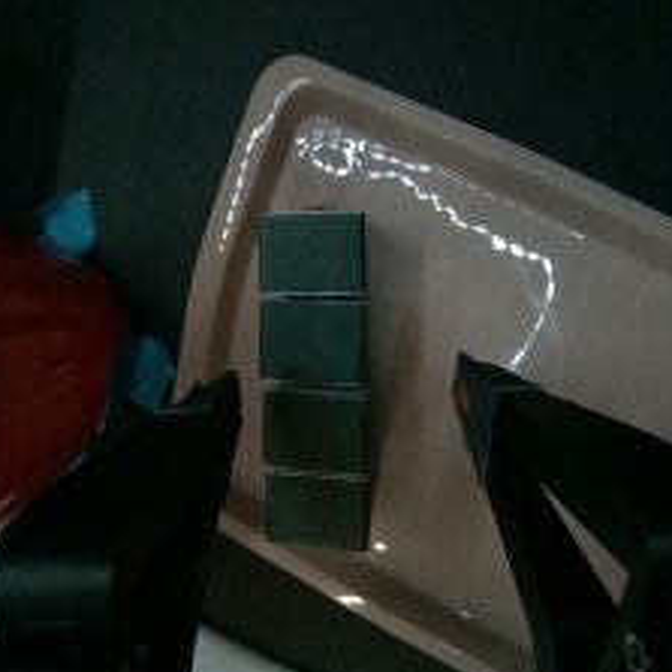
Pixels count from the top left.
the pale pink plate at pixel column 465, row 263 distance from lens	7.2 in
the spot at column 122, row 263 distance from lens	8.0 in
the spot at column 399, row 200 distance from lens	7.2 in
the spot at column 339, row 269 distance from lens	5.9 in
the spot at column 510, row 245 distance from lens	7.1 in
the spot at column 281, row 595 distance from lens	7.9 in
